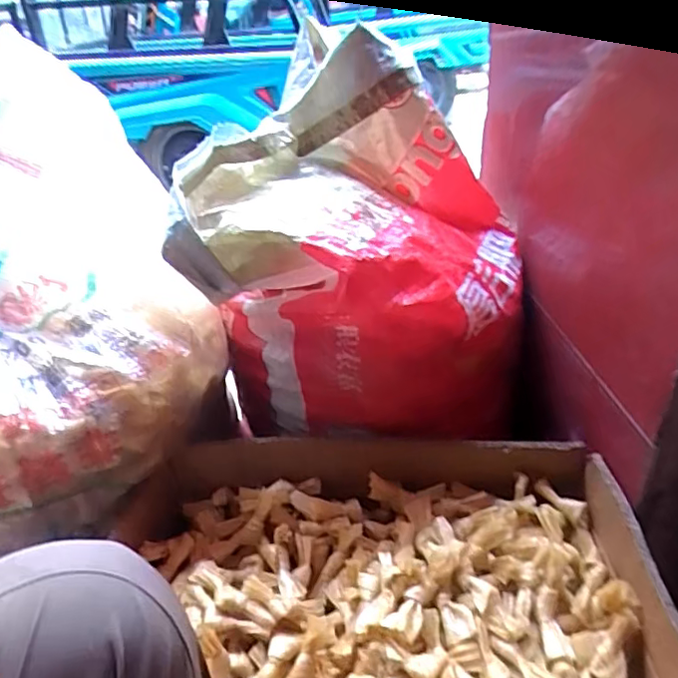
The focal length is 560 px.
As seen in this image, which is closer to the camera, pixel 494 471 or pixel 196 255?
pixel 196 255

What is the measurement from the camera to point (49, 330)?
19.82 inches

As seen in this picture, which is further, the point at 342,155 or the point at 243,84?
the point at 243,84

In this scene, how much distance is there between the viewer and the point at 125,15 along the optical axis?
1.469 metres

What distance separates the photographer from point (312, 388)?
58.1cm

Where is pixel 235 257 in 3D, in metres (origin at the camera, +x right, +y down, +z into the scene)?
(-0.092, -0.073, 0.505)

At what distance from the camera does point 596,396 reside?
553 mm

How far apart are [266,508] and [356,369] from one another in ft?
0.531

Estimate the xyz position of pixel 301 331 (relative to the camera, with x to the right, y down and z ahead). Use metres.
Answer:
(-0.035, -0.007, 0.534)

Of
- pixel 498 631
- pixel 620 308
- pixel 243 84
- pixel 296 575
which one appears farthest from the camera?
pixel 243 84

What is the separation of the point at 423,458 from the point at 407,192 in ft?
1.022

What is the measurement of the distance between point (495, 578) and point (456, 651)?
0.073m

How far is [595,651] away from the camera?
0.447 metres

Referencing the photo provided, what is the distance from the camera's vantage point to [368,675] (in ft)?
1.446

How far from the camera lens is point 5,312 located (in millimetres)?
519

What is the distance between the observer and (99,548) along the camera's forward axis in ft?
1.025

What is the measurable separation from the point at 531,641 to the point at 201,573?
0.279 meters

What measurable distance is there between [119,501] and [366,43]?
506 millimetres

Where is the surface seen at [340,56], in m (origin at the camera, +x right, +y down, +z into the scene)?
(0.002, -0.289, 0.577)

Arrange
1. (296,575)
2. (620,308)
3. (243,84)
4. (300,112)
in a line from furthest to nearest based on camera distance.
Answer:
1. (243,84)
2. (300,112)
3. (620,308)
4. (296,575)

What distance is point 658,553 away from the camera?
0.500 meters

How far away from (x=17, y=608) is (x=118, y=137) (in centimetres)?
41.7

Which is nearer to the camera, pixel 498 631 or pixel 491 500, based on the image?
pixel 498 631
